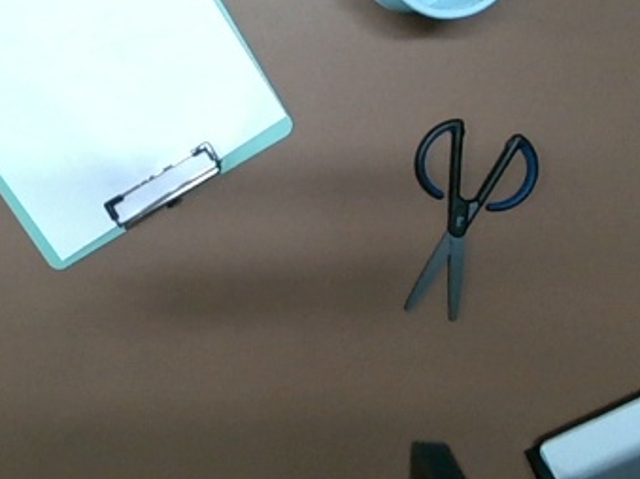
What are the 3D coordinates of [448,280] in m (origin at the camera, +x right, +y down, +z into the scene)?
(0.103, 0.032, 0.609)

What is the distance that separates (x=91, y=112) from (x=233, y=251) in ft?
0.508

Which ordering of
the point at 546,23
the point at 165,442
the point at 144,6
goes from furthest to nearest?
the point at 165,442
the point at 546,23
the point at 144,6

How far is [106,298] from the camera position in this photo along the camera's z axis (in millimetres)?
578

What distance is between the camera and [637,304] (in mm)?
635

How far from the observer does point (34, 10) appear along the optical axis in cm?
51.1

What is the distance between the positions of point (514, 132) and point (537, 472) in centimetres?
29.2

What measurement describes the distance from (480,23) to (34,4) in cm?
33.4

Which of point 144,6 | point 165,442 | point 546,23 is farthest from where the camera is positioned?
point 165,442

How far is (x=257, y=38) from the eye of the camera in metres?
0.540

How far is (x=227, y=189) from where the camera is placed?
567mm

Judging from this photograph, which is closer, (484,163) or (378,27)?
(378,27)

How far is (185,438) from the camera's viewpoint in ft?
2.032

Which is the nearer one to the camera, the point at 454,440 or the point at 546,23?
the point at 546,23

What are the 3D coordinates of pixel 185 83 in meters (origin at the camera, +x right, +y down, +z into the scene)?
(-0.101, -0.118, 0.539)

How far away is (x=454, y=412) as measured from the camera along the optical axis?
25.28 inches

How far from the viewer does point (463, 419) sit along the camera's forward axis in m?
0.645

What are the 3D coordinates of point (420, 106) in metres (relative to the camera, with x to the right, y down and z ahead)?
(0.076, -0.103, 0.569)

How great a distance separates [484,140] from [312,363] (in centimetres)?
22.7

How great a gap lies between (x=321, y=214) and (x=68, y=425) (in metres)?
0.276

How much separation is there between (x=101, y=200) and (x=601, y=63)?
0.402 m

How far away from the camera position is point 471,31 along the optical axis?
1.831ft

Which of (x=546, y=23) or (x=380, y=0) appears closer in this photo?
(x=380, y=0)
